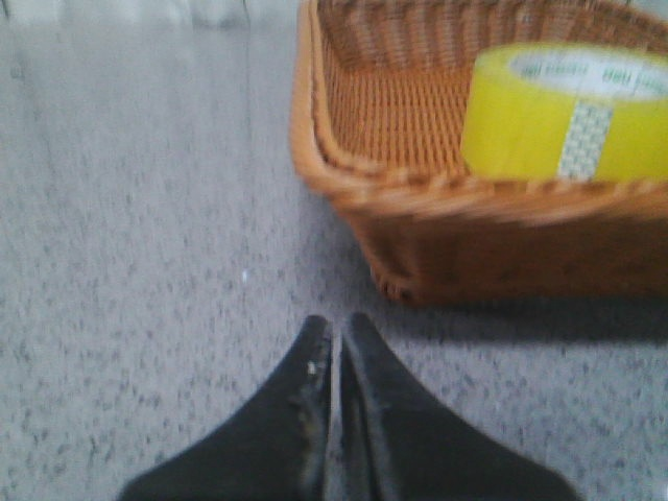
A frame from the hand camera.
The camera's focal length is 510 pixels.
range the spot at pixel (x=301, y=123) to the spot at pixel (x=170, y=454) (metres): 0.110
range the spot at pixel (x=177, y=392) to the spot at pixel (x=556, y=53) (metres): 0.248
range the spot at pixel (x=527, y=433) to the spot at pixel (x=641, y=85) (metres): 0.196
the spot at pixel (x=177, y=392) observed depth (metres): 0.163
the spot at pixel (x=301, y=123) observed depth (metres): 0.177
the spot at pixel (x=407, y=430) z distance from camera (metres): 0.066
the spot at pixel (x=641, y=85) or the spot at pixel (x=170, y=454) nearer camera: spot at pixel (x=170, y=454)
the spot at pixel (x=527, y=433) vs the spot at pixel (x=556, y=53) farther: spot at pixel (x=556, y=53)
